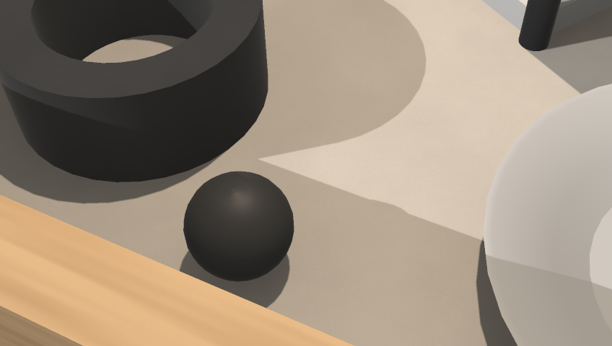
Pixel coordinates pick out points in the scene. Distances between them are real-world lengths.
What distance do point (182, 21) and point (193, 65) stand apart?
0.086 meters

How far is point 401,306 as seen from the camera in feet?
0.923

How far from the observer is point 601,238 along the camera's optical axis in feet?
0.965

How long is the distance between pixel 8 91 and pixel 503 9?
0.770 feet

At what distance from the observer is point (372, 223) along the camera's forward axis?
30.6cm

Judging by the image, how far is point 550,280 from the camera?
0.899 feet

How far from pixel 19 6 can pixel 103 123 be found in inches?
2.78

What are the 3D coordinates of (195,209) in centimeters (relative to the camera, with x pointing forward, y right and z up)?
(26.9, -3.8, -1.3)

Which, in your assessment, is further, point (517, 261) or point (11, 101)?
point (11, 101)

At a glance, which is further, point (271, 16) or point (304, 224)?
point (271, 16)

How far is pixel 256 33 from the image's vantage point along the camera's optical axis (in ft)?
1.041

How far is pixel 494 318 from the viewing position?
27.7 cm

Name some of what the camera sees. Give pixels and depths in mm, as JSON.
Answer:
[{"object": "ball", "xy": [238, 225], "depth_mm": 262}]

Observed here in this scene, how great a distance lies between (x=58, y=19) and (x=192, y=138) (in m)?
0.091

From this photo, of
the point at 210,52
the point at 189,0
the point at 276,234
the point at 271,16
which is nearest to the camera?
the point at 276,234

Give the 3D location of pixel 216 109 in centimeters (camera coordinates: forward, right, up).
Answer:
(31.3, -3.6, 2.5)

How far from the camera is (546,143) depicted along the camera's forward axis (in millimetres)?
307

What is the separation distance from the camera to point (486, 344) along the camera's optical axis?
0.271 meters
